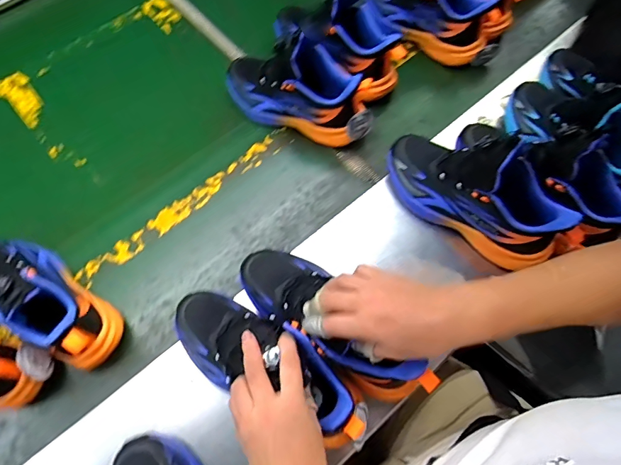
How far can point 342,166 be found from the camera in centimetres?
65.6

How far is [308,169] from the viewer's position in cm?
66.2

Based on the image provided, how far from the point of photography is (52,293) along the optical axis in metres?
0.48

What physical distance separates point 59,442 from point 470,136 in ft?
3.39

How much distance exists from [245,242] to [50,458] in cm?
71.6

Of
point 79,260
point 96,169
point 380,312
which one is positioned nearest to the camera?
point 380,312

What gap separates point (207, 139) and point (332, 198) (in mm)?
245

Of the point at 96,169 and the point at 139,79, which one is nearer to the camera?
the point at 96,169

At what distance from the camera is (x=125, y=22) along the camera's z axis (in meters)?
0.81

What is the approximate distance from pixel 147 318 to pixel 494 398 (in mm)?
462

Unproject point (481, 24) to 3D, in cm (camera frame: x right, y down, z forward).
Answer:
(29.1, -35.4, 69.8)

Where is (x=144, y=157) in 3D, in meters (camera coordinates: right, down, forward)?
(-0.277, -0.125, 0.685)

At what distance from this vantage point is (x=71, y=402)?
1.720 ft

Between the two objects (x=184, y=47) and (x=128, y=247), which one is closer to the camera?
(x=128, y=247)

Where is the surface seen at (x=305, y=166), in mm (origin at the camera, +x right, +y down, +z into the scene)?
(-7, -107, 664)

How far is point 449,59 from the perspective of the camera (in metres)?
0.73

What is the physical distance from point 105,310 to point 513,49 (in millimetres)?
800

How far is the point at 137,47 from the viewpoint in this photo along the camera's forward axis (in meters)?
0.79

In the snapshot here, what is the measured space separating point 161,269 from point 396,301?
0.37 m

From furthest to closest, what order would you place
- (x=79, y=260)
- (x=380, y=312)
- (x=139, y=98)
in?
(x=139, y=98) > (x=79, y=260) > (x=380, y=312)

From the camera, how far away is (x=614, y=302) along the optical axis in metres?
0.33

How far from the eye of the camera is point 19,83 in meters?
0.74

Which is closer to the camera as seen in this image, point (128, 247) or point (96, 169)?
point (128, 247)
